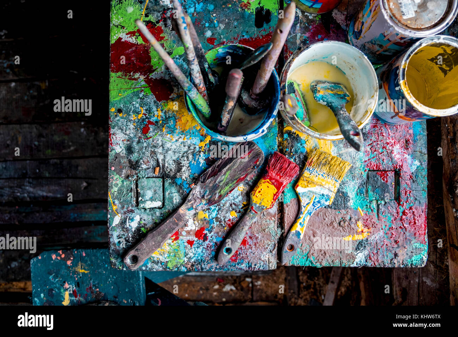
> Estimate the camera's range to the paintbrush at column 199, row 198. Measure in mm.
623 millimetres
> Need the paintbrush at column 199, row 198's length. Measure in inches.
11.8 inches
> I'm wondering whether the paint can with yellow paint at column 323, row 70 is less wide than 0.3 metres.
yep
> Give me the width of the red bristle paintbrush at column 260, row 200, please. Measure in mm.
40 millimetres
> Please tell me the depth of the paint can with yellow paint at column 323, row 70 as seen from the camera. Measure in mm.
619 millimetres
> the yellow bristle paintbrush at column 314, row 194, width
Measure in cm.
6.8 centimetres
